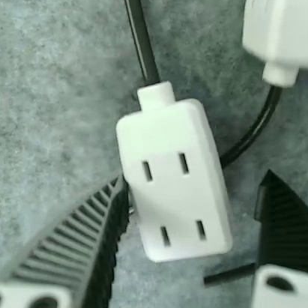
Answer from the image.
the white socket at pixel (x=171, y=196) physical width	2.8 cm.
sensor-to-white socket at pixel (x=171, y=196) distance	9.9 cm.
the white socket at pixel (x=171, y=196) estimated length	5.2 cm.
